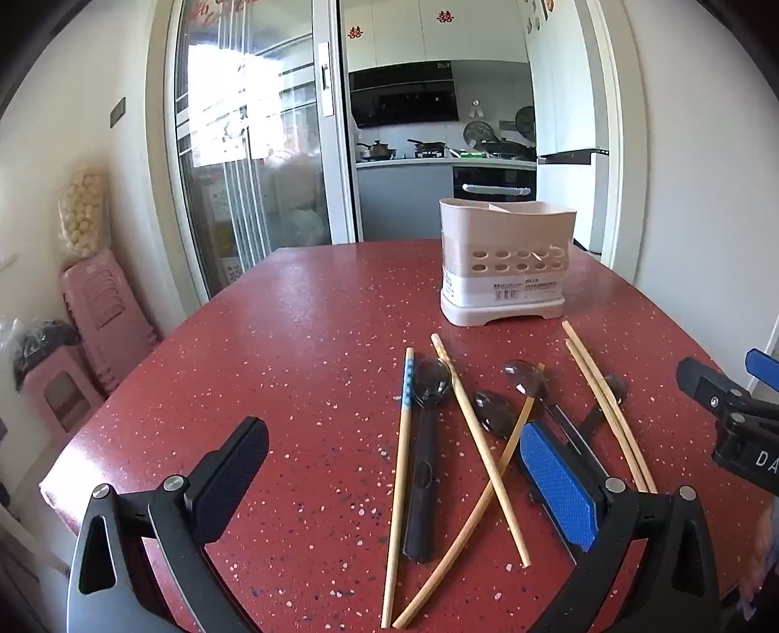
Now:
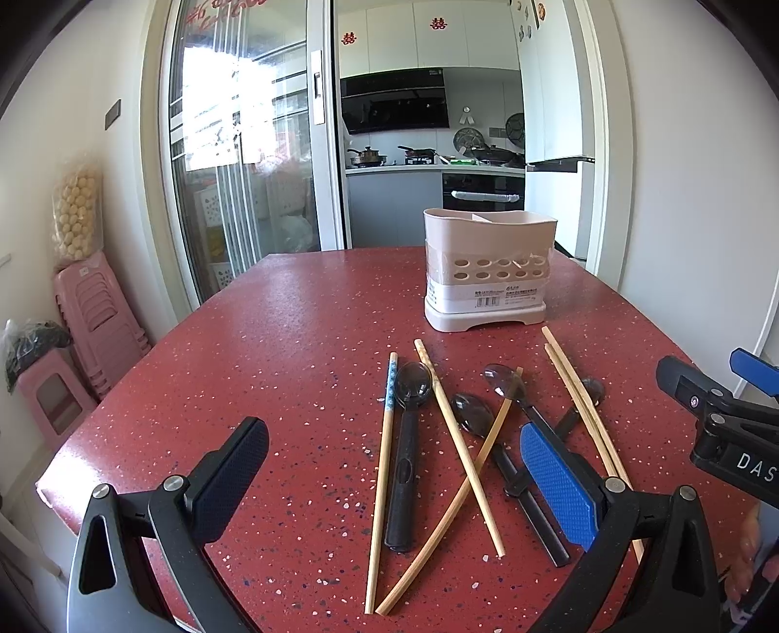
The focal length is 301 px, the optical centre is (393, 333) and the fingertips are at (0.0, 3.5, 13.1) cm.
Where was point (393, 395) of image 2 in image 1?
[410, 393]
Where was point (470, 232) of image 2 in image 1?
[488, 223]
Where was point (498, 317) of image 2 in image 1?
[517, 311]
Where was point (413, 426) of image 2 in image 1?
[432, 426]
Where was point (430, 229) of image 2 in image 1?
[446, 220]
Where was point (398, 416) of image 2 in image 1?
[416, 415]
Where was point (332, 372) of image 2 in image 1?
[345, 368]
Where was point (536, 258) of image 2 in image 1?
[555, 250]
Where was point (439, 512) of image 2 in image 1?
[460, 519]
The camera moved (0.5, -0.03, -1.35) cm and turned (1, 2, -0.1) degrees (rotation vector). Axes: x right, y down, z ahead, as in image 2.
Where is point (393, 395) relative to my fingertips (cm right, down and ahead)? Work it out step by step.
Same point in image 1: (410, 393)
Lens distortion: small
With the camera's turn undone = (410, 393) rotated by (-1, -2, 0.1) degrees = (399, 398)
Disparity in x = 399 - 393 = 6 px, too small to triangulate
Estimated depth ≈ 24.6 cm
Right of the camera = (x - centre x) * depth / focal length = (393 - 393) * 24.6 / 301 = 0.0 cm
Down from the camera = (y - centre y) * depth / focal length = (395 - 333) * 24.6 / 301 = 5.1 cm
Offset = (right, down, depth) - fingertips = (0.0, 5.1, 24.6) - (0.0, 3.5, 13.1) = (0.0, 1.6, 11.5) cm
Between the fingers? no
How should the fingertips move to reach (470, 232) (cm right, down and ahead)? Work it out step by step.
Same point in image 1: (488, 223)
Lens distortion: small
With the camera's turn undone = (488, 223) rotated by (-1, -2, 0.1) degrees = (476, 230)
Disparity in x = 476 - 470 = 6 px, too small to triangulate
Estimated depth ≈ 28.3 cm
Right of the camera ≈ 7.7 cm
Down from the camera ≈ -10.0 cm
Offset = (right, down, depth) - fingertips = (7.7, -10.0, 28.3) - (0.0, 3.5, 13.1) = (7.7, -13.5, 15.2) cm
Between the fingers? no
